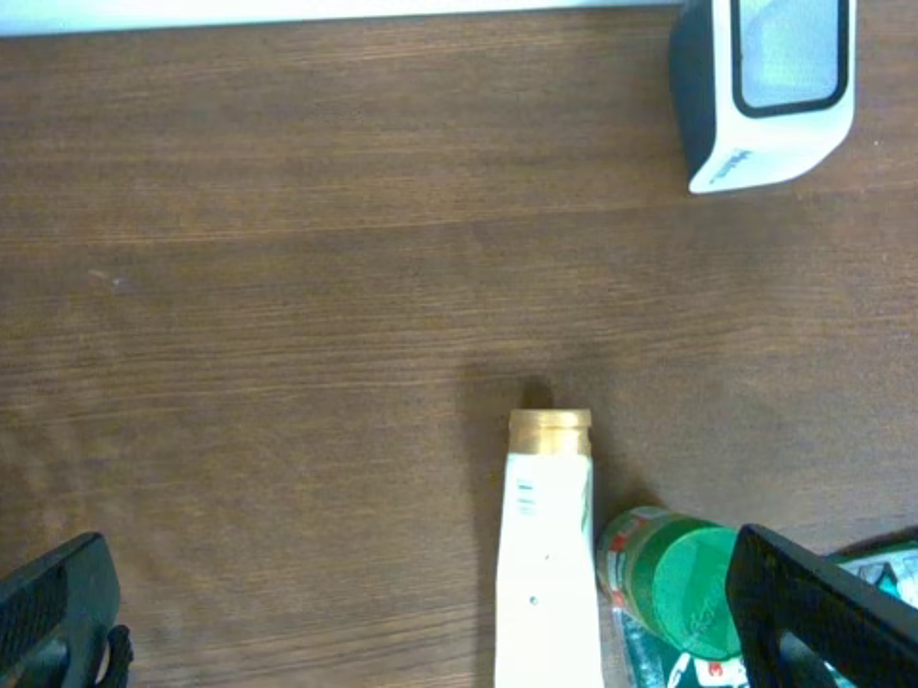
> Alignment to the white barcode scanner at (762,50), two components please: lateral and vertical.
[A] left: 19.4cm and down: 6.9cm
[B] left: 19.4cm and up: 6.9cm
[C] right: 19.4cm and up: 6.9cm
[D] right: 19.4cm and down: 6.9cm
[C]
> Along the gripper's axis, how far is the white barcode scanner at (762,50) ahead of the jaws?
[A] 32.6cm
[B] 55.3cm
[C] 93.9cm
[A]
